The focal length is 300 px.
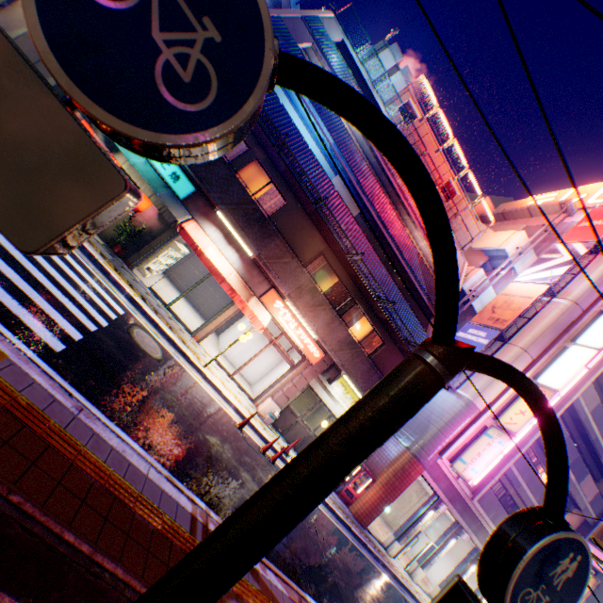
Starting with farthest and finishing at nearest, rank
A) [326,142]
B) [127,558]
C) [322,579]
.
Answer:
1. [326,142]
2. [322,579]
3. [127,558]

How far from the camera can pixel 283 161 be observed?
38.0ft

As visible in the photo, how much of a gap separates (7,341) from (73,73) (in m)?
4.97

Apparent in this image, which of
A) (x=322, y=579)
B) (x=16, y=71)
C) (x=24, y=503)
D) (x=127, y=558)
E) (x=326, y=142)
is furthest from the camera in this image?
(x=326, y=142)

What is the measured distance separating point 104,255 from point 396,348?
13422 millimetres

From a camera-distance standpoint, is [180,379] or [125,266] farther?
[125,266]

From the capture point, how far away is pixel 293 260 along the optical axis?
1218cm

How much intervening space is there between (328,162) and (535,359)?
1629 centimetres

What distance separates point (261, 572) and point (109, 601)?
3453 mm

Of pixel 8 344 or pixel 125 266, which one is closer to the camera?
pixel 8 344

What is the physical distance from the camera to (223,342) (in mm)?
16844

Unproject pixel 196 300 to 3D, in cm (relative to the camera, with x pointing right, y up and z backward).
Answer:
(-639, 9, -1834)

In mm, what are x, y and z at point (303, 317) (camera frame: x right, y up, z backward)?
(99, -652, -12641)

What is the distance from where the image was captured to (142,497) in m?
4.21

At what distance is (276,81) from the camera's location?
88 cm

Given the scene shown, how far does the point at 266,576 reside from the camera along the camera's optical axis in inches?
214

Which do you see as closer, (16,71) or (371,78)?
(16,71)

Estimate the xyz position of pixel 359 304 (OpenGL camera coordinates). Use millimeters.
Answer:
(2829, -161, -14719)

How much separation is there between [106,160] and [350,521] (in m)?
17.7

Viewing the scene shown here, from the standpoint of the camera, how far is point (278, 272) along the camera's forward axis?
1208 centimetres

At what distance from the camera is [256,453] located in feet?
33.9

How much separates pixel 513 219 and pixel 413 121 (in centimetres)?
1460

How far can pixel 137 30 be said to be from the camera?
0.71m
